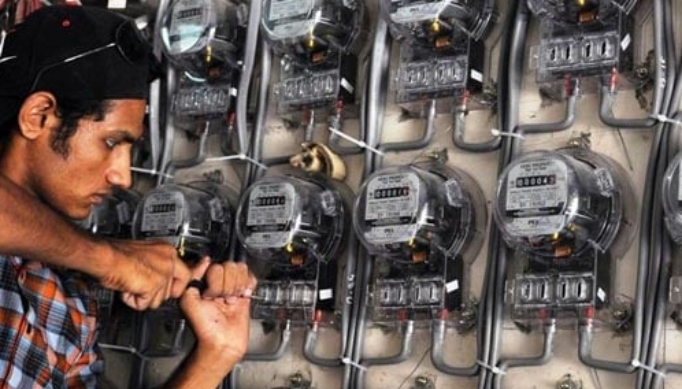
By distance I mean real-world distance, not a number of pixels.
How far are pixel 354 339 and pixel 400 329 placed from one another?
0.07m

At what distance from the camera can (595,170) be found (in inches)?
65.5

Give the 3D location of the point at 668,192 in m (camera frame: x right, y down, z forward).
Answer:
(0.43, 0.00, 1.54)

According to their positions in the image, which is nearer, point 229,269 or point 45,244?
point 45,244

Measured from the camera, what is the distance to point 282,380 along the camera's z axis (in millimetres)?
1952

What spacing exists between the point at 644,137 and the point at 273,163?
2.13 feet

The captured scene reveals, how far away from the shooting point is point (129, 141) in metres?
1.71

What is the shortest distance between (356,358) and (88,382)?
1.36 feet

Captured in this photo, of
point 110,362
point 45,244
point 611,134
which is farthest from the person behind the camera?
point 110,362

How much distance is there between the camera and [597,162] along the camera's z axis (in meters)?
1.68

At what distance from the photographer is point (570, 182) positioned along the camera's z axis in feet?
5.28

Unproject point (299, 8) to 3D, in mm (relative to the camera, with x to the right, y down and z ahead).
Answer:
(-68, -302, 1925)

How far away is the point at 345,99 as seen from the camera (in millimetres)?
1938

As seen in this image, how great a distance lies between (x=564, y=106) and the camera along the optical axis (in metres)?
1.76

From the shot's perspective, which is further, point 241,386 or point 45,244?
point 241,386

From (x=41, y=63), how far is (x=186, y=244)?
0.45m

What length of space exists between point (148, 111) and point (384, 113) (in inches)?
19.5

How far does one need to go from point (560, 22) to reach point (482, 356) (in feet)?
1.64

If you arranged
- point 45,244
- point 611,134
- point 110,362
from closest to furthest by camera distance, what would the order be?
point 45,244
point 611,134
point 110,362

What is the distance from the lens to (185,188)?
2041 mm

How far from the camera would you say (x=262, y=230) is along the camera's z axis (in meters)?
1.88

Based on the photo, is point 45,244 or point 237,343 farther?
point 237,343

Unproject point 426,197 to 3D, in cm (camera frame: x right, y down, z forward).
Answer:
(13, 1, 174)
